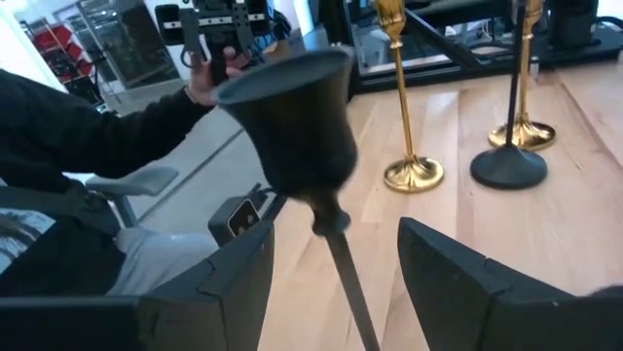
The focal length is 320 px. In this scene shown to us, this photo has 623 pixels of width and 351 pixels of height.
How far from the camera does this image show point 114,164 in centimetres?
73.0

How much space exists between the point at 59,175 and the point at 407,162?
711 mm

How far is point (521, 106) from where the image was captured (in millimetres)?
354

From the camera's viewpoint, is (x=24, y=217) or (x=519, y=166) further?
(x=24, y=217)

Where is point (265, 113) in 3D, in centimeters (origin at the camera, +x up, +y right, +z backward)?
(1.3, -0.9, -6.5)

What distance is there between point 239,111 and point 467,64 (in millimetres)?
593

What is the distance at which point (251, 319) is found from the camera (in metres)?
0.075

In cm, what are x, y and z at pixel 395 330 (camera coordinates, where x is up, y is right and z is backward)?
(-11.0, 6.3, -22.5)

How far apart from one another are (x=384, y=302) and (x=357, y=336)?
34 millimetres

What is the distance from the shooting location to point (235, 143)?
2961 millimetres

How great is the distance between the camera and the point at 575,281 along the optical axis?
8.59 inches

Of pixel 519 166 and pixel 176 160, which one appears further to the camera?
pixel 176 160

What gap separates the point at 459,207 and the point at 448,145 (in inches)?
4.73

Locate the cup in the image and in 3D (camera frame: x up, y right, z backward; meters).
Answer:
[291, 107], at (0.014, -0.003, -0.064)

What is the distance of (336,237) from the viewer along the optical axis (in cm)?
8.9

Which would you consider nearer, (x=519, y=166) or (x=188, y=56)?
(x=519, y=166)

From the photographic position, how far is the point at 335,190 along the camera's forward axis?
78 mm

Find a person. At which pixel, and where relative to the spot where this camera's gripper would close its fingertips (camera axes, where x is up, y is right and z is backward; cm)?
(88, 136), offset (10.6, -49.1, -57.1)

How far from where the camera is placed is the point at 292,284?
28.7 cm
